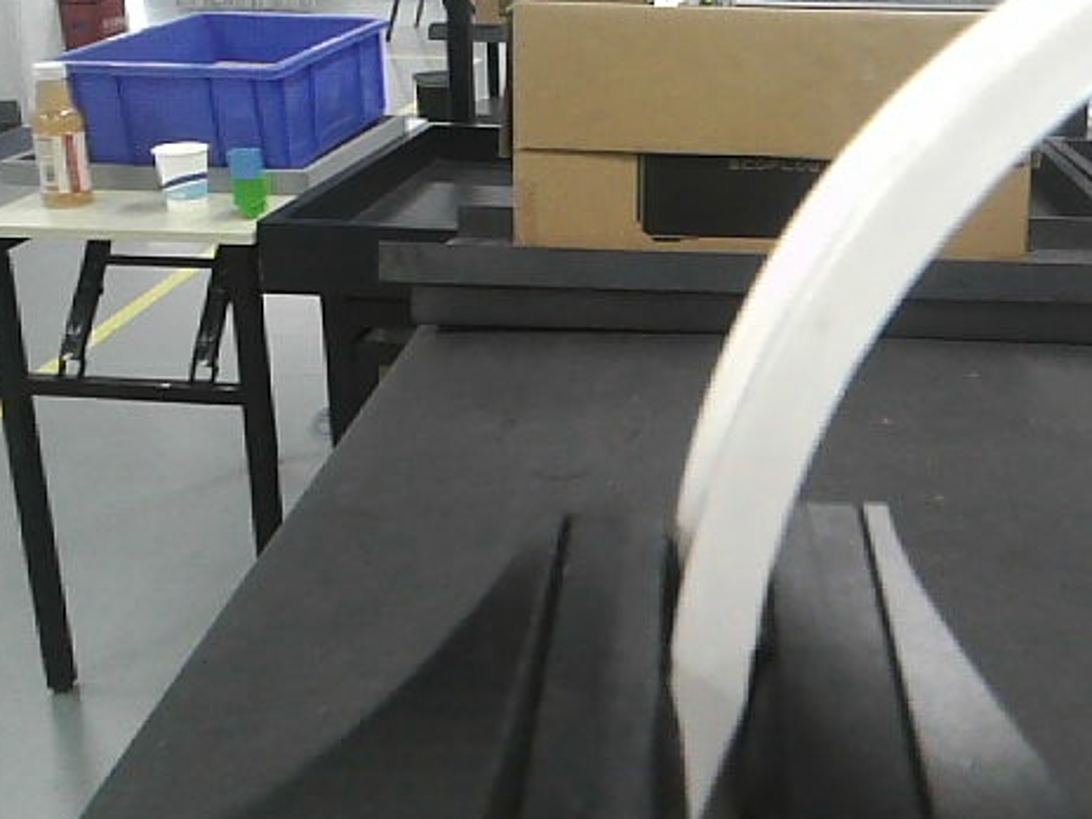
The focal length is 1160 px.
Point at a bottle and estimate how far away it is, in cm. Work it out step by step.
Position in the image: (60, 137)
Edges: (49, 65), (67, 205)
Size in the image = sqrt((67 - 49)^2 + (205 - 65)^2) = 141 px
True size ≈ 17.6 cm
Depth = focal length * true size / size in the image = 1160 * 17.6 / 141 = 144.8 cm
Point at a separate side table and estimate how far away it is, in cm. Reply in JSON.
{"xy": [107, 212], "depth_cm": 147.8}
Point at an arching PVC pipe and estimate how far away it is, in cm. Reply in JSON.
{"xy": [907, 191], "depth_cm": 8.4}
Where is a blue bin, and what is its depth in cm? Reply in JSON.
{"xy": [227, 71], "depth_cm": 153.1}
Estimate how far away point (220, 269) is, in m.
1.488
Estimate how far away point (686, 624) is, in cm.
8.6
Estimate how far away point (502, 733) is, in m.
0.074
